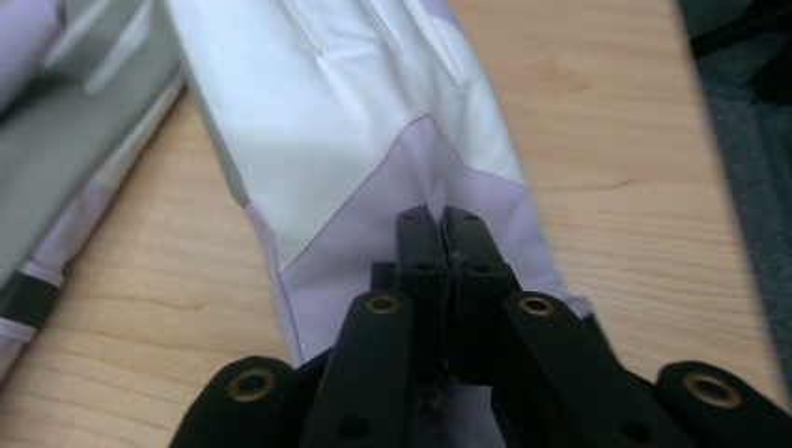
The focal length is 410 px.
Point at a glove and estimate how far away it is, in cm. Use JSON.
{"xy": [339, 84], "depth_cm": 15.6}
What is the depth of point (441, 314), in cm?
8.2
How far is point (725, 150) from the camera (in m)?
0.990
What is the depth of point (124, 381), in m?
0.148
